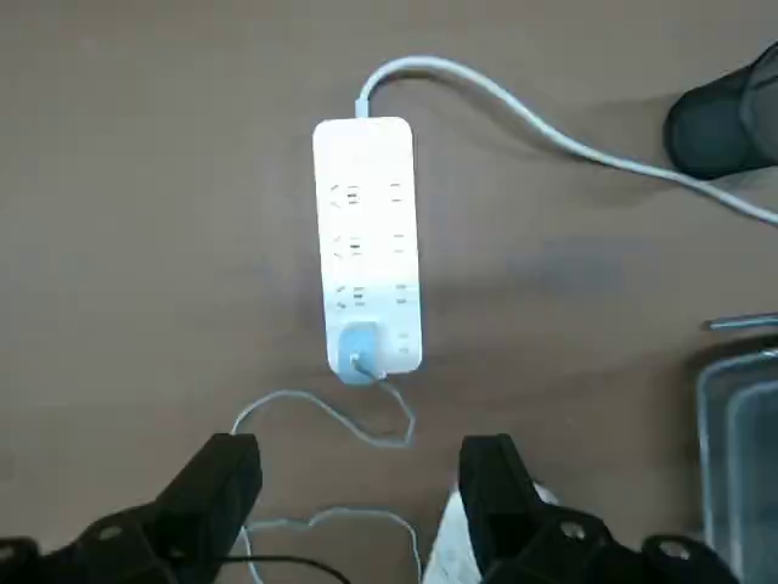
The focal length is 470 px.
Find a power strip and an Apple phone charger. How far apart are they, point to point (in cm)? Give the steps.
Power strip: pixel (365, 243), depth ≈ 38.2 cm
Apple phone charger: pixel (360, 353), depth ≈ 37.5 cm
Gap in the image plane ≈ 8.8 cm
Depth gap = 38.2 − 37.5 = 0.7 cm
Total distance = √(gap in the image plane² + depth gap²) = √(8.8² + 0.7²) = 8.8 cm
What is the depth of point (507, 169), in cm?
40.1
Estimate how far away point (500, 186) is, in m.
0.40
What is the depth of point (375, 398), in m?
0.42
